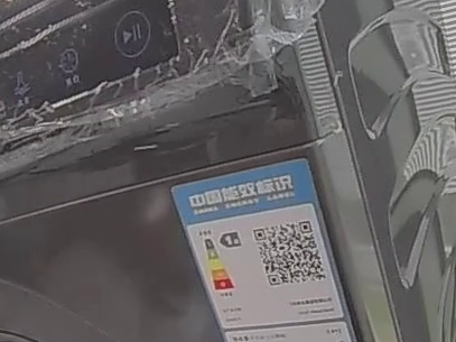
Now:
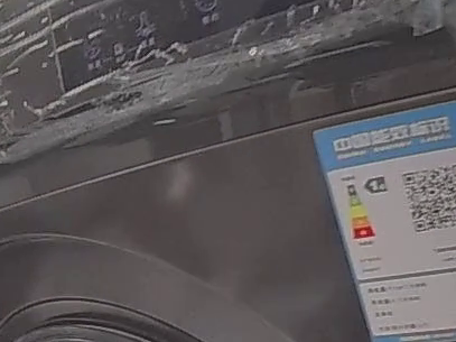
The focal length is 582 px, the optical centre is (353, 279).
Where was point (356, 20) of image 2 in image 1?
[196, 83]
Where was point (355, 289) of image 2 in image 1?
[222, 338]
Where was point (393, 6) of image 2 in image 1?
[226, 69]
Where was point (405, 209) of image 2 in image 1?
[258, 263]
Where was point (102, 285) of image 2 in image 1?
[13, 319]
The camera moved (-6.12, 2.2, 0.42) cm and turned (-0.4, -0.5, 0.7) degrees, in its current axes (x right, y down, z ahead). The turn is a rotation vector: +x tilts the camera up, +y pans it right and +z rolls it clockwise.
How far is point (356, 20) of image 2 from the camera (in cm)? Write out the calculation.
In image 1: (196, 83)
Lens distortion: too large to triangulate
Estimated depth ≈ 21.0 cm
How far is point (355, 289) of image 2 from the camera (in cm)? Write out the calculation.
In image 1: (222, 338)
Lens distortion: small
Corrected for the turn = (222, 338) rotated by (0.4, 0.5, -0.7) degrees = (228, 335)
Shift in x = 228 - 355 = -127 px
Pixels from centre = 228 - 353 = -125 px
Depth = (focal length * move right - pixels from centre * move ahead) / shift = (582 * (-6.12) - (-125) * 0.42) / (-127) = (-3561.84 - (-52.5)) / (-127) = -3509.34 / (-127) = 27.6 cm
